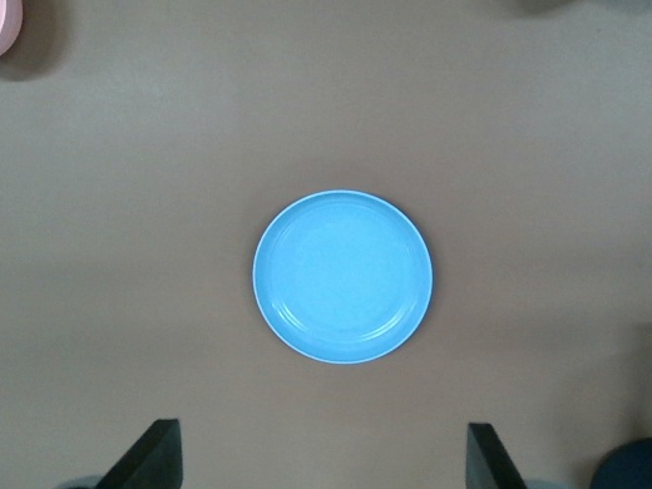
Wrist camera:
Q: need width of the blue plate at [344, 276]
In cm, please. Use a full sentence.
A: The blue plate at [344, 276] has a width of 20.2 centimetres.
Q: What's the camera depth reading for the blue plate at [344, 276]? In cm, please. Use a full sentence.
A: The camera's distance to the blue plate at [344, 276] comes out to 55.6 centimetres.
